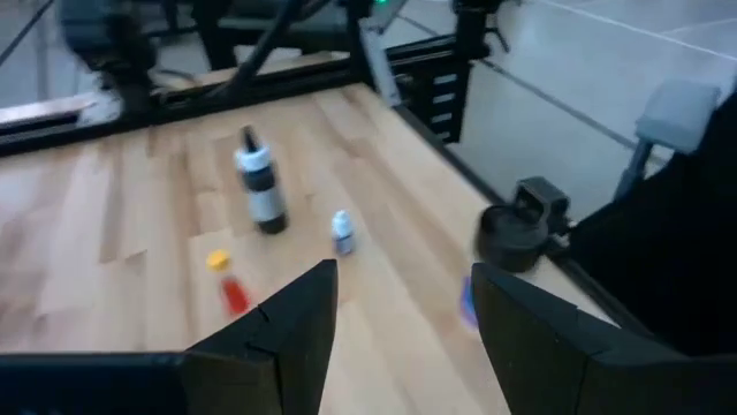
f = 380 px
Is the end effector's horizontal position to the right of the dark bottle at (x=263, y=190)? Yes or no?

Yes.

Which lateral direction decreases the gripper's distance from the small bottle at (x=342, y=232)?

Left.

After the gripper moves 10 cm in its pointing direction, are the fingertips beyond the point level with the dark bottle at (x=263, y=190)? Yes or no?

No.

